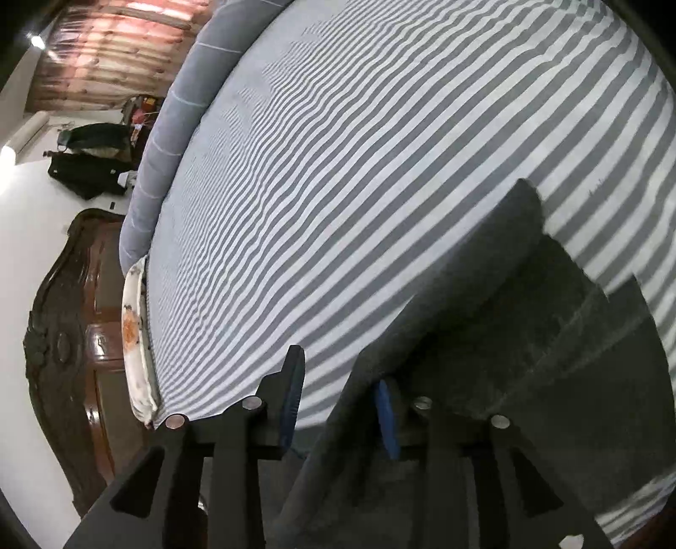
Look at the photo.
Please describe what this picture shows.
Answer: A black two-fingered gripper is positioned at a dark grey cloth lying on a bed with grey and white striped bedding, with a carved wooden headboard, hanging dark garments and a curtain in the background.
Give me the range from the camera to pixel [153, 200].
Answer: 29.8 in
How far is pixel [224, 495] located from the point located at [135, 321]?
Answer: 39.7 in
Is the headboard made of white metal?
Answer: No, it is dark carved wood.
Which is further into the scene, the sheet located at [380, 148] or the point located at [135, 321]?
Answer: the point located at [135, 321]
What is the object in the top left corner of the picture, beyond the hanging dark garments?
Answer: A reddish-brown curtain.
